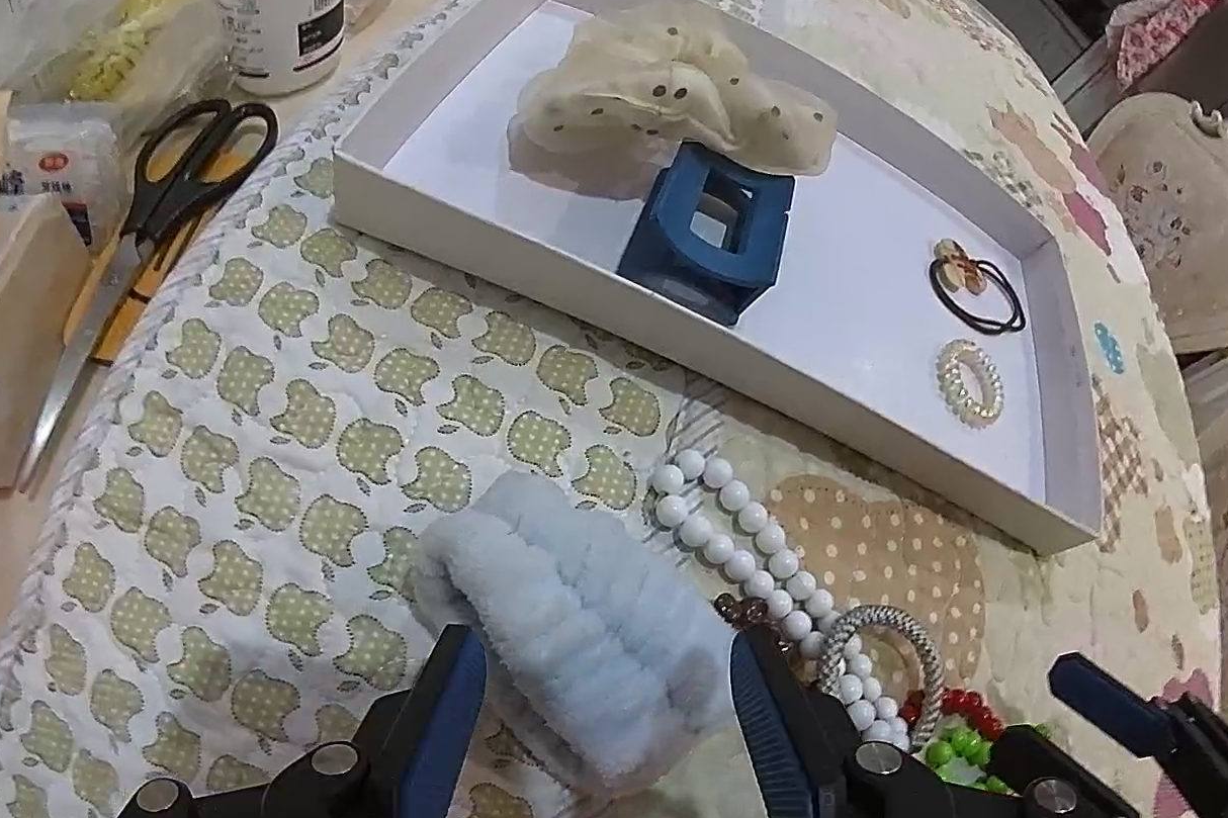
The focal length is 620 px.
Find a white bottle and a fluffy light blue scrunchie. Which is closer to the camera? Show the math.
White bottle: pixel (264, 17), depth ~ 16.1 cm
Fluffy light blue scrunchie: pixel (607, 656), depth ~ 13.5 cm
Compare the depths: 13.5 < 16.1
Answer: fluffy light blue scrunchie
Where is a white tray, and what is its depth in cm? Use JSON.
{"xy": [843, 341], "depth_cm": 23.6}
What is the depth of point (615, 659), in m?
0.136
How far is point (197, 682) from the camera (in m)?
0.135
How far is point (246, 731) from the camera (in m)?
0.136
